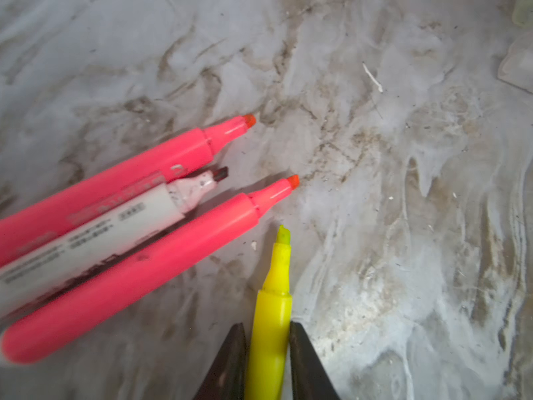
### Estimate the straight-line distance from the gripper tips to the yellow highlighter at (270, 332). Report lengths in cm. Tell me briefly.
Around 0.9 cm to the yellow highlighter at (270, 332).

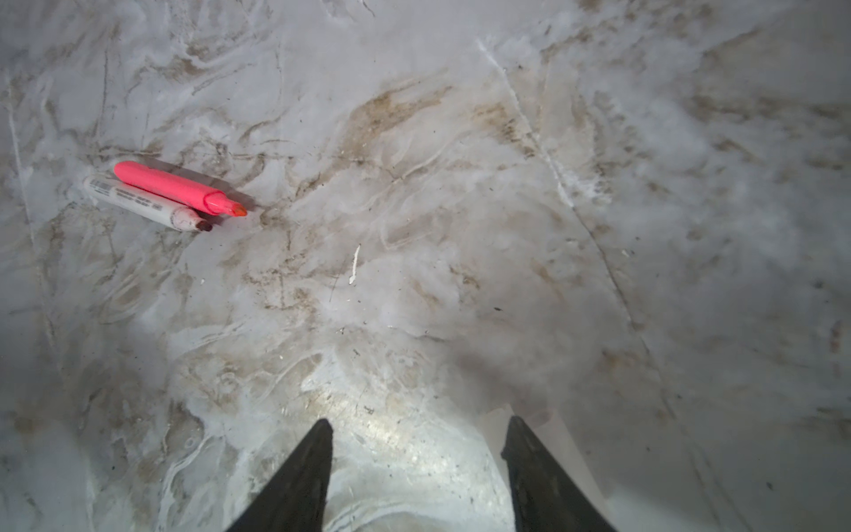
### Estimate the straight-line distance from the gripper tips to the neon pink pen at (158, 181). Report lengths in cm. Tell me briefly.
Around 21.8 cm to the neon pink pen at (158, 181).

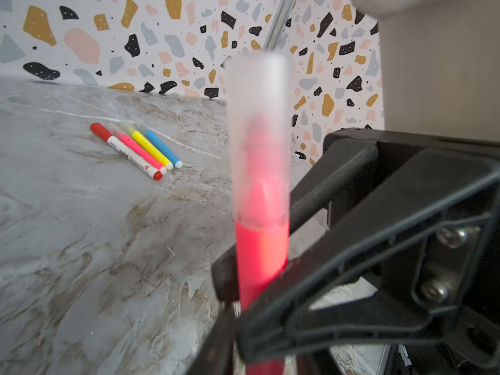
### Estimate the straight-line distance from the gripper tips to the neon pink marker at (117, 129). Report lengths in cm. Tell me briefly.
Around 42.8 cm to the neon pink marker at (117, 129).

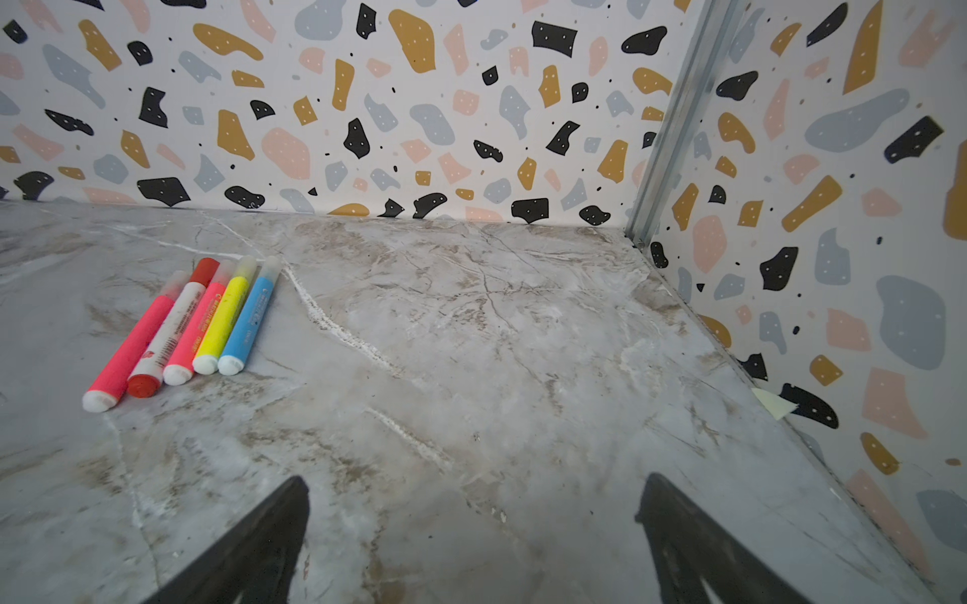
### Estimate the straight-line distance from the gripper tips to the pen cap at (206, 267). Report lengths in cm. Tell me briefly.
Around 33.7 cm to the pen cap at (206, 267).

